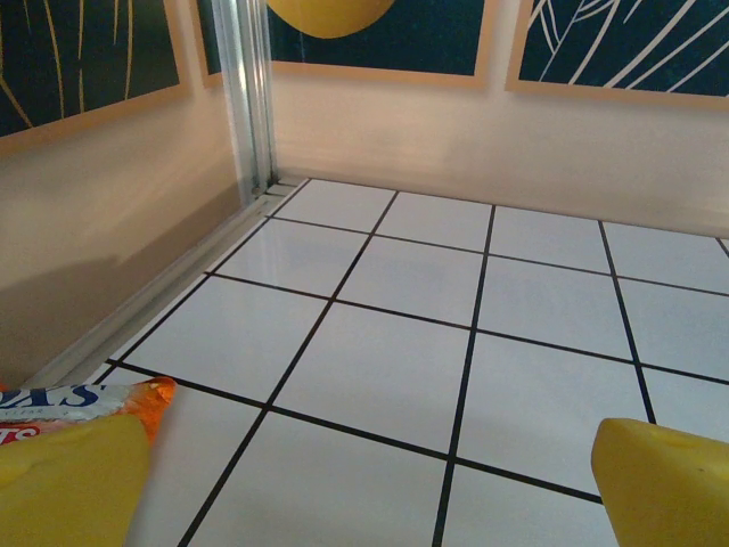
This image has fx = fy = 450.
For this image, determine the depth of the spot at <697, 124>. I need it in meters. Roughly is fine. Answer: 0.40m
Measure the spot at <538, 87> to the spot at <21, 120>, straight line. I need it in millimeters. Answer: 412mm
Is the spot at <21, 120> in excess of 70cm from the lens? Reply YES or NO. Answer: NO
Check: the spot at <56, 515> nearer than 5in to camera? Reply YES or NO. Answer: YES
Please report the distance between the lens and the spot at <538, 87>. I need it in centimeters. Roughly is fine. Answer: 42cm
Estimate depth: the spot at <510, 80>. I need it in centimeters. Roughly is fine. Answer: 42cm
